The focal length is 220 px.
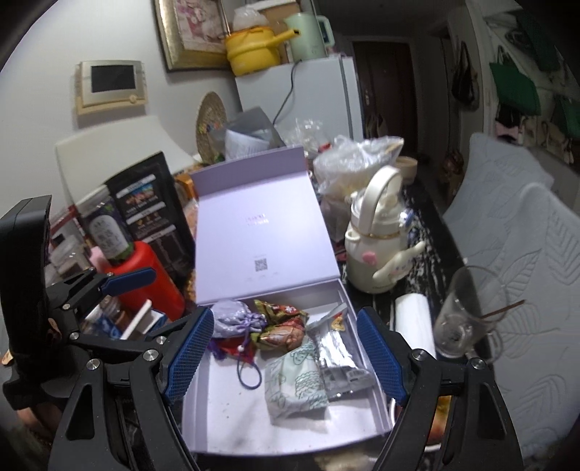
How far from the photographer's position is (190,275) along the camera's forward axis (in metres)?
0.41

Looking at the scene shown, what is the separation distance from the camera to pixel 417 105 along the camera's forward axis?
246.5cm

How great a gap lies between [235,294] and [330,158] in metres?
0.28

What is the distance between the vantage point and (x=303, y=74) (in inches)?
27.25

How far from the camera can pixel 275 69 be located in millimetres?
700

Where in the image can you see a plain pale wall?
(108, 39)

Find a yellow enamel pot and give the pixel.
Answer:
(251,50)

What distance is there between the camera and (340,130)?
82.5cm

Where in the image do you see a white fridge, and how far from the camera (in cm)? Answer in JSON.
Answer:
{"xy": [319, 97], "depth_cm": 74.7}

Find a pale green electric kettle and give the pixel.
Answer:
[306,36]

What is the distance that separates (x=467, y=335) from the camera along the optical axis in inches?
6.92

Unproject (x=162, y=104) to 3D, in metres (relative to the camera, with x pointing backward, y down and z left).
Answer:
(-0.527, -0.456, 0.391)

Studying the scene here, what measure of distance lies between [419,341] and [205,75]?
42.24 inches

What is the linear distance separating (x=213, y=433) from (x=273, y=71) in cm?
108.5

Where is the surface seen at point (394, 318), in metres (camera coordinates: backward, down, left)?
(-0.301, 0.109, -0.167)

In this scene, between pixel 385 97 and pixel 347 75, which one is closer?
pixel 347 75

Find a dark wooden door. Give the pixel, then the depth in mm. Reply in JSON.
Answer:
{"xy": [388, 97], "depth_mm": 2622}

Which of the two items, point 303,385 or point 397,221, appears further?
point 397,221

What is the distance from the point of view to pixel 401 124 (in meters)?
2.81

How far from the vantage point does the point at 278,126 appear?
0.87 metres

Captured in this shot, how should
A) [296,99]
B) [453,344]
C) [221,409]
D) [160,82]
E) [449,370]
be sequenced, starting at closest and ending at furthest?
[449,370], [453,344], [221,409], [160,82], [296,99]

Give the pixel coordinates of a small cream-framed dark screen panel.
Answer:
[112,84]

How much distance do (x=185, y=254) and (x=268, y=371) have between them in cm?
28.7
